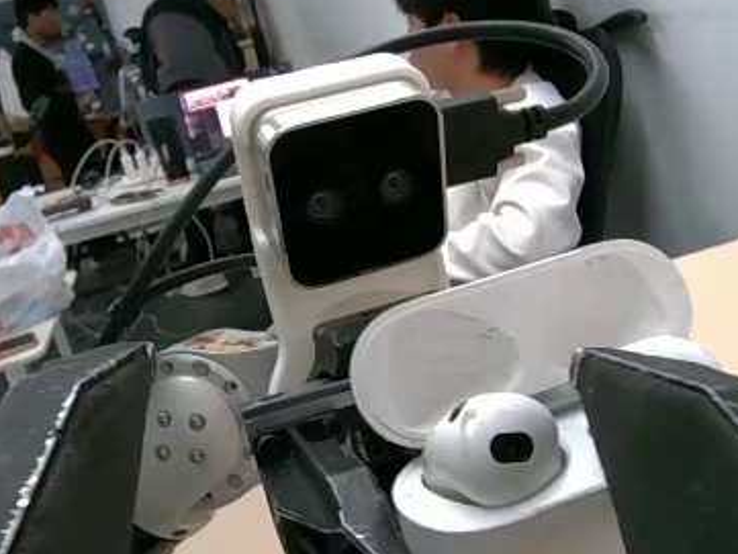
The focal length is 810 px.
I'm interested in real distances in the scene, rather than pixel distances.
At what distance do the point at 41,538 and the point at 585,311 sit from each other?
115 mm

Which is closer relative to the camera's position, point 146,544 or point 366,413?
point 366,413

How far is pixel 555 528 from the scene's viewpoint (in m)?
0.116

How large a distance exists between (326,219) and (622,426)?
0.106 m

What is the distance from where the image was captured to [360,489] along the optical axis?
138 millimetres

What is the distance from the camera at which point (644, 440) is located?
3.43 inches

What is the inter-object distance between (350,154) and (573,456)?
88mm

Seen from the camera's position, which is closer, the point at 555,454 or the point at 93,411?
the point at 93,411

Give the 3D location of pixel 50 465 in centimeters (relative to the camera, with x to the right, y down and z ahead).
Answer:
(-2.6, 1.5, 6.2)

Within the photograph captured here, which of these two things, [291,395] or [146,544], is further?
[146,544]

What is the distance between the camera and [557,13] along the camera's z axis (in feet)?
4.439

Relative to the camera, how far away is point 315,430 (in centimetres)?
16.2

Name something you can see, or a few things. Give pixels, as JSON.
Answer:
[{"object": "cluttered desk", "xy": [109, 207]}]

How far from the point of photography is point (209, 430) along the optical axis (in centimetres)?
25.1

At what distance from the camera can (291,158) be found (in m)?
0.178

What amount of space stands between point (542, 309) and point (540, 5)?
1179mm

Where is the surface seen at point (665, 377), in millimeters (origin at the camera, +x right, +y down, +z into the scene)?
(30, 10, 84)

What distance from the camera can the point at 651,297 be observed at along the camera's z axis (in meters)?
0.154
